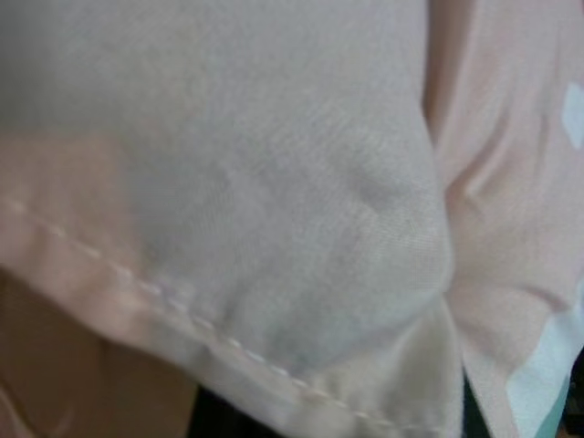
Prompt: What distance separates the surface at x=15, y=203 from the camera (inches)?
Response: approximately 2.2 inches

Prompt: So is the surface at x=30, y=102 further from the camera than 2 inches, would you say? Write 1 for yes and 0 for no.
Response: 1

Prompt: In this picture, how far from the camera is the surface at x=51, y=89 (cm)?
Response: approximately 10.5 centimetres

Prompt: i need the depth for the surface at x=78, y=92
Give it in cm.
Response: approximately 10.6 centimetres

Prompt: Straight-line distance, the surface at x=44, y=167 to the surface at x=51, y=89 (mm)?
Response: approximately 51 millimetres

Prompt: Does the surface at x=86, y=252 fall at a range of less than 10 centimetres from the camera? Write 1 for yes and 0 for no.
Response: 1

